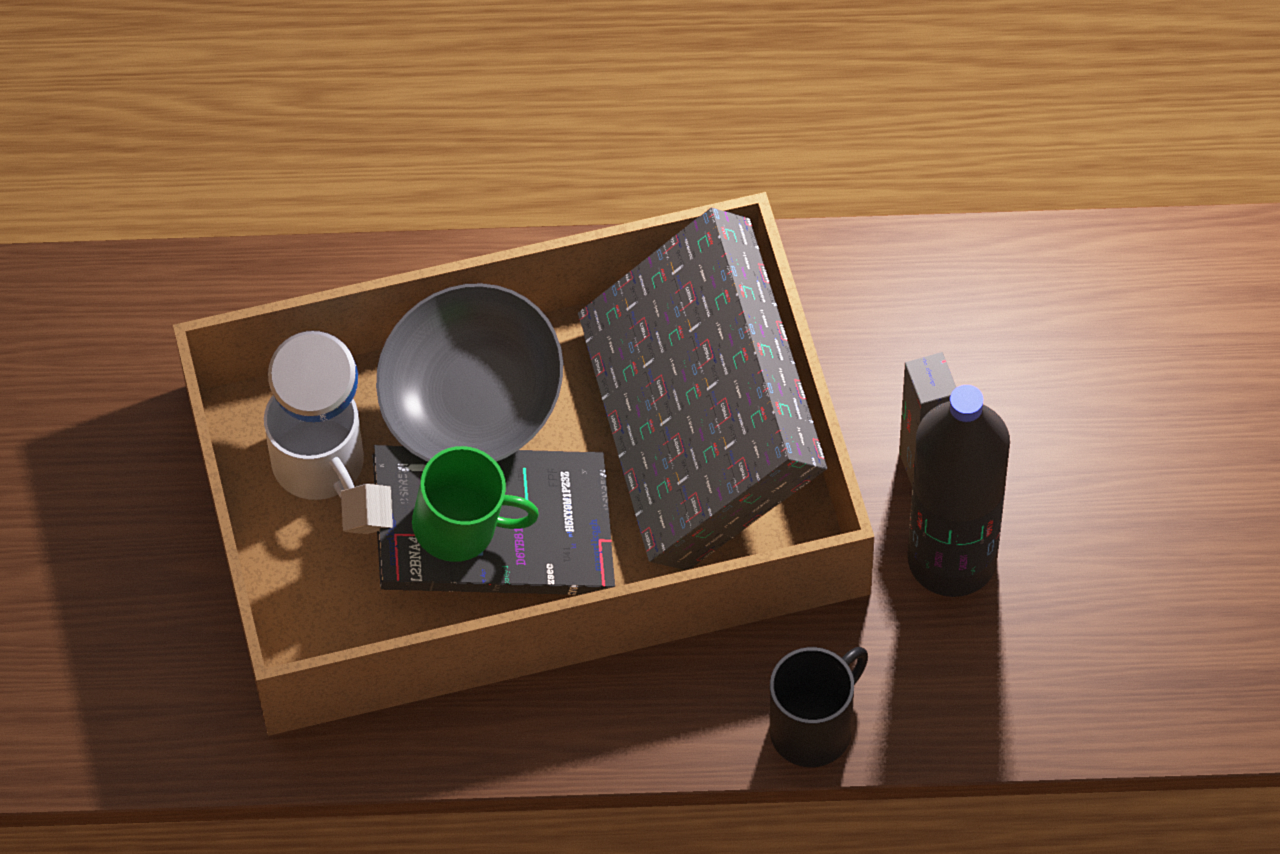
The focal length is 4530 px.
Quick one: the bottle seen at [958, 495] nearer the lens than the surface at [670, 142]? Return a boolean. True
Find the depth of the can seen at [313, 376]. 4.40 metres.
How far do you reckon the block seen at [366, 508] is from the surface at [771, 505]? 0.39 metres.
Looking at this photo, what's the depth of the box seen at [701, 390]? 4.38 metres.
